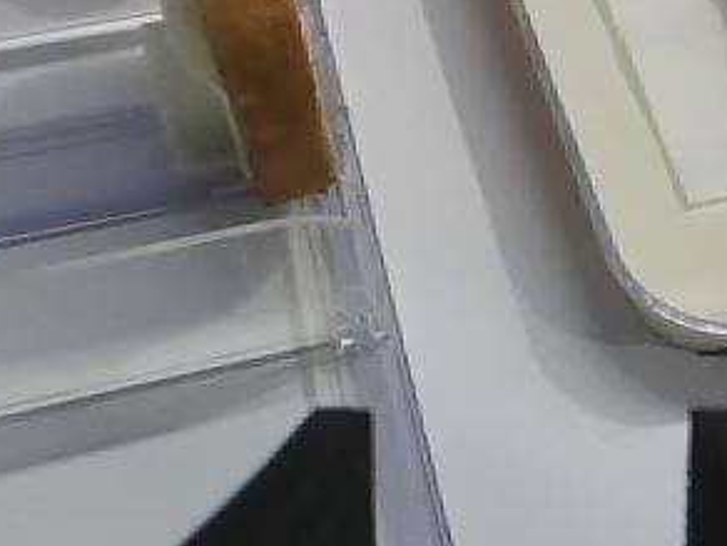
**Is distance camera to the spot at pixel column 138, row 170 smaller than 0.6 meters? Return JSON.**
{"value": true}

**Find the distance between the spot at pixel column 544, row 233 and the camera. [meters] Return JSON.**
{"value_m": 0.329}

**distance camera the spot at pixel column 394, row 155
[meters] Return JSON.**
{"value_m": 0.345}

